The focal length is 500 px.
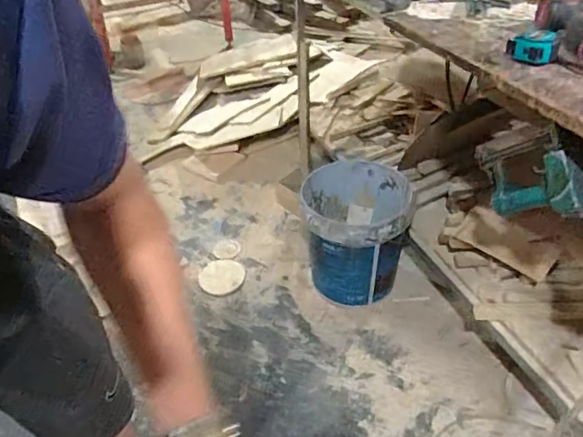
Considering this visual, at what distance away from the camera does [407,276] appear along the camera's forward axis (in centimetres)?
143.1

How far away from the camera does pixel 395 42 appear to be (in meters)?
2.484

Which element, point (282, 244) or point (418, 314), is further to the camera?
point (282, 244)

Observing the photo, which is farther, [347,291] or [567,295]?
[347,291]

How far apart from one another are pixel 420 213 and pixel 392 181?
0.114m

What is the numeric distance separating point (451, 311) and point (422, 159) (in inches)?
17.09

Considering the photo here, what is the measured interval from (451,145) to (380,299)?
45.6 cm

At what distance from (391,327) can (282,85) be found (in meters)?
1.169

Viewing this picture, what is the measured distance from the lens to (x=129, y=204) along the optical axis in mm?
414

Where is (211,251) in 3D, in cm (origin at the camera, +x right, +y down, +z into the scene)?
(-25.1, 10.2, 157.2)

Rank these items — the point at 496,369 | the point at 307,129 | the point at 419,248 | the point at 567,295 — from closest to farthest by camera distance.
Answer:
the point at 567,295 → the point at 496,369 → the point at 419,248 → the point at 307,129

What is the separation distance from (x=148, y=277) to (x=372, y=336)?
3.298 ft

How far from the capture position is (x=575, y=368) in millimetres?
1017

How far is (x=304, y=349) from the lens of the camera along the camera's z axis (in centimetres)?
129.7

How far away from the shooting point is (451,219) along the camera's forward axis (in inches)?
49.88

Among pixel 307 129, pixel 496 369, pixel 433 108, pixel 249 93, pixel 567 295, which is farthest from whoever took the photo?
pixel 249 93

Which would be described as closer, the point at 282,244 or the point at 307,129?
the point at 282,244

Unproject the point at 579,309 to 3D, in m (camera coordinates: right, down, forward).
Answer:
(0.613, 0.193, 1.073)

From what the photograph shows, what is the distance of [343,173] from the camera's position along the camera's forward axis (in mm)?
1410

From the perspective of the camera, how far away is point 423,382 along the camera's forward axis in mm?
1213

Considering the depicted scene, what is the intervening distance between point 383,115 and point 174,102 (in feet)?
3.406

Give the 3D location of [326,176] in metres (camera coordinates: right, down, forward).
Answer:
(0.099, -0.118, 1.412)

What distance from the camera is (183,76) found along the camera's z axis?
95.09 inches
